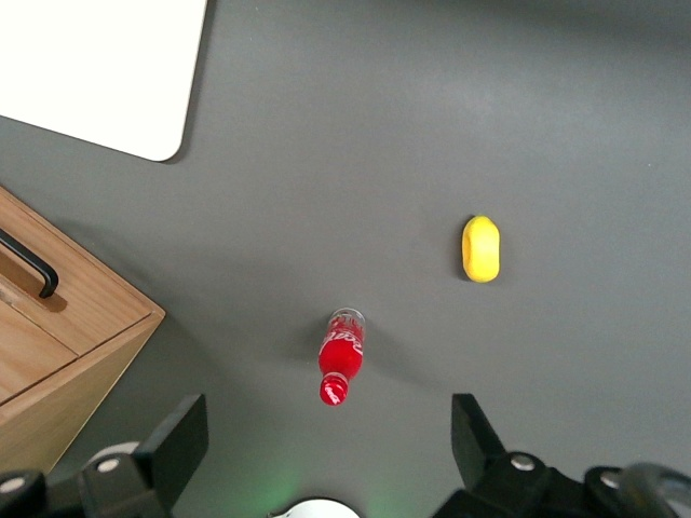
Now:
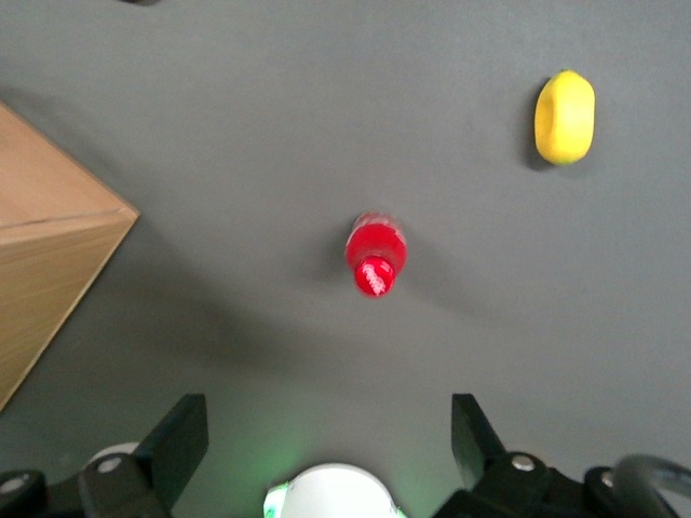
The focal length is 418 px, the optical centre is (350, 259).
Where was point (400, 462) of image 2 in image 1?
[370, 495]
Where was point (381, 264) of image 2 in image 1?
[338, 383]
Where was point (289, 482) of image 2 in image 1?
[285, 513]
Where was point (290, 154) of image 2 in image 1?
[280, 269]
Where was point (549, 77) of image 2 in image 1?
[470, 216]
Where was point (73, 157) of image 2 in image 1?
[116, 271]
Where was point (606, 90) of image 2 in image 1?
[513, 223]
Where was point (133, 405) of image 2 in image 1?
hidden
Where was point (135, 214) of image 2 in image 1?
[163, 312]
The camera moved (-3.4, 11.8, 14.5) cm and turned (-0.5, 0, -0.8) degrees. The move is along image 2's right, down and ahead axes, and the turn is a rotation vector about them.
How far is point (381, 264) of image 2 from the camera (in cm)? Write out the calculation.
Same point in image 1: (338, 383)
Lens distortion: small
Without the rotation = (338, 383) rotated by (0.5, 0, 0.8) degrees = (336, 379)
Parallax in y = 379 - 264 = 115 px
Pixels from centre = 379 - 259 = 120 px
Depth = (focal length * move down - pixels from centre * move ahead) / parallax = (418 * 11.8 - 120 * 14.5) / 115 = (4932.4 - 1740) / 115 = 3192.4 / 115 = 27.8 cm
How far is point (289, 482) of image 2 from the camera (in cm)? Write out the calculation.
Same point in image 1: (285, 513)
Lens distortion: small
Without the rotation = (285, 513) rotated by (0.5, 0, 0.8) degrees = (282, 507)
Parallax in y = 507 - 482 = 25 px
Pixels from centre = 507 - 259 = 248 px
Depth = (focal length * move down - pixels from centre * move ahead) / parallax = (418 * 11.8 - 248 * 14.5) / 25 = (4932.4 - 3596) / 25 = 1336.4 / 25 = 53.5 cm
